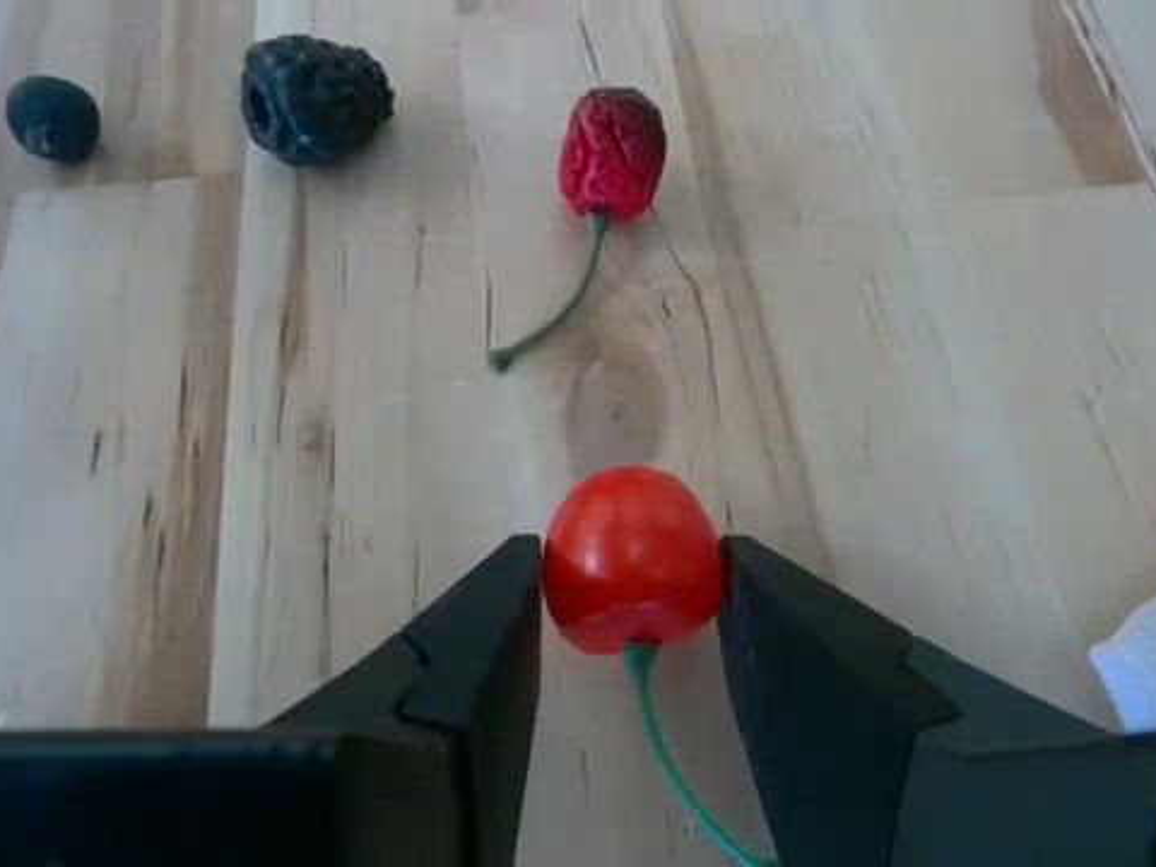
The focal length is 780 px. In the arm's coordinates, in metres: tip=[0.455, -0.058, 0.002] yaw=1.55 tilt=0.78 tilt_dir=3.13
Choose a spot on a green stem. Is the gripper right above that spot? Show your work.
Green stem: pixel (668, 747)
Where the gripper would land: (644, 576)
Error right in the image ≈ 0.003 m
Error up in the image ≈ -0.022 m
Image right, in the arm's axes = (cos(yaw), sin(yaw)) = (cos(1.55), sin(1.55)) = (0.021, 1.000)
Image up, in the arm's axes = (-sin(yaw), cos(yaw)) = (-1.000, 0.021)
Move = error right × image right + error up × image up = 0.003 × (0.021, 1.000) + (-0.022) × (-1.000, 0.021) = (0.022, 0.003) m
New position = tip + move = (0.455, -0.058) + (0.022, 0.003) = (0.477, -0.055) m
Distance to move = √(0.022² + 0.003²) = 0.022 m
Lined up (within 0.02 m)? 0.022 ≥ 0.02, so no
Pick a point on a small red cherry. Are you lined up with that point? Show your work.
Small red cherry: pixel (634, 555)
Where the gripper would land: (644, 576)
Error right in the image ≈ -0.002 m
Error up in the image ≈ -0.001 m
Image right, in the arm's axes = (cos(yaw), sin(yaw)) = (cos(1.55), sin(1.55)) = (0.021, 1.000)
Image up, in the arm's axes = (-sin(yaw), cos(yaw)) = (-1.000, 0.021)
Move = error right × image right + error up × image up = -0.002 × (0.021, 1.000) + (-0.001) × (-1.000, 0.021) = (0.001, -0.002) m
New position = tip + move = (0.455, -0.058) + (0.001, -0.002) = (0.456, -0.060) m
Distance to move = √(0.001² + (-0.002)²) = 0.002 m
Lined up (within 0.02 m)? 0.002 < 0.02, so yes
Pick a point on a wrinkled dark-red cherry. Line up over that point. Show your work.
Wrinkled dark-red cherry: pixel (615, 148)
Where the gripper would land: (644, 576)
Error right in the image ≈ -0.001 m
Error up in the image ≈ 0.072 m
Image right, in the arm's axes = (cos(yaw), sin(yaw)) = (cos(1.55), sin(1.55)) = (0.021, 1.000)
Image up, in the arm's axes = (-sin(yaw), cos(yaw)) = (-1.000, 0.021)
Move = error right × image right + error up × image up = -0.001 × (0.021, 1.000) + 0.072 × (-1.000, 0.021) = (-0.072, 0.001) m
New position = tip + move = (0.455, -0.058) + (-0.072, 0.001) = (0.383, -0.057) m
Distance to move = √((-0.072)² + 0.001²) = 0.072 m
Lined up already (within 0.02 m)? 0.072 ≥ 0.02, so no
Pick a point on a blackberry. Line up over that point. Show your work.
Blackberry: pixel (316, 97)
Where the gripper would land: (644, 576)
Error right in the image ≈ -0.055 m
Error up in the image ≈ 0.085 m
Image right, in the arm's axes = (cos(yaw), sin(yaw)) = (cos(1.55), sin(1.55)) = (0.021, 1.000)
Image up, in the arm's axes = (-sin(yaw), cos(yaw)) = (-1.000, 0.021)
Move = error right × image right + error up × image up = -0.055 × (0.021, 1.000) + 0.085 × (-1.000, 0.021) = (-0.086, -0.053) m
New position = tip + move = (0.455, -0.058) + (-0.086, -0.053) = (0.369, -0.111) m
Distance to move = √((-0.086)² + (-0.053)²) = 0.101 m
Lined up already (within 0.02 m)? 0.101 ≥ 0.02, so no
